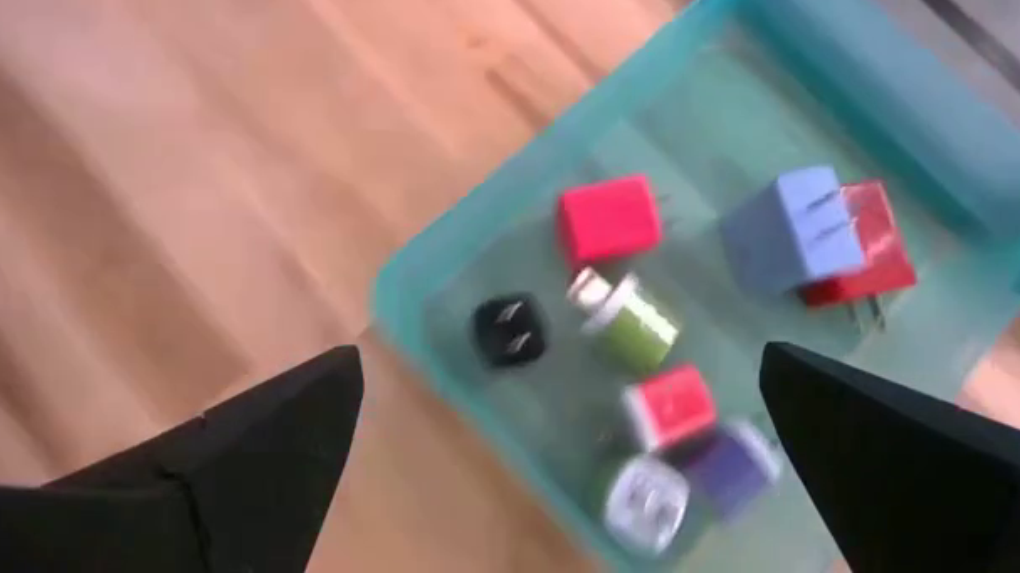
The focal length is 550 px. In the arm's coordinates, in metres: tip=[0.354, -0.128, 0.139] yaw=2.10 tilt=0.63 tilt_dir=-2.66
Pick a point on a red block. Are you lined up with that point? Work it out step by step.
Red block: pixel (610, 220)
Where the gripper would land if it went straight down: (534, 395)
Error right in the picture ≈ 0.030 m
Error up in the picture ≈ 0.072 m
Picture right, in the arm's axes = (cos(yaw), sin(yaw)) = (cos(2.10), sin(2.10)) = (-0.505, 0.863)
Picture up, in the arm's axes = (-sin(yaw), cos(yaw)) = (-0.863, -0.505)
Move = error right × picture right + error up × picture up = 0.030 × (-0.505, 0.863) + 0.072 × (-0.863, -0.505) = (-0.077, -0.010) m
New position = tip + move = (0.354, -0.128) + (-0.077, -0.010) = (0.277, -0.138) m
Distance to move = √((-0.077)² + (-0.010)²) = 0.078 m
Lined up (within 0.02 m)? 0.078 ≥ 0.02, so no
